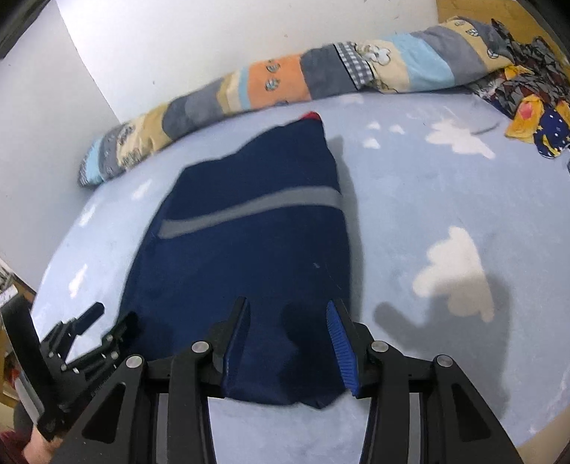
viewer distance to the bed sheet @ x=448, y=257:
18 cm
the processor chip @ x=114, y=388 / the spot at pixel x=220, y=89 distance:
processor chip not visible
